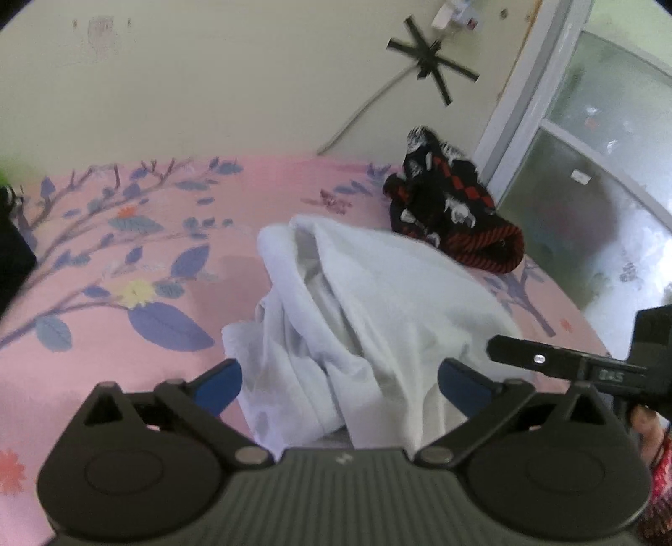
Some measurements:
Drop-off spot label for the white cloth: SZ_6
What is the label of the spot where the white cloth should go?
SZ_6
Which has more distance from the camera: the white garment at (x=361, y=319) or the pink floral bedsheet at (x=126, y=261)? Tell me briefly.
The more distant is the pink floral bedsheet.
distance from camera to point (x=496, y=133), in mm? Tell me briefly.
Looks like 590 millimetres.
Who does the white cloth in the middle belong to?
I can't tell from the photo who owns it.
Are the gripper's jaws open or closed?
Open
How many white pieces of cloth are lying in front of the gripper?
There is one white piece of cloth.
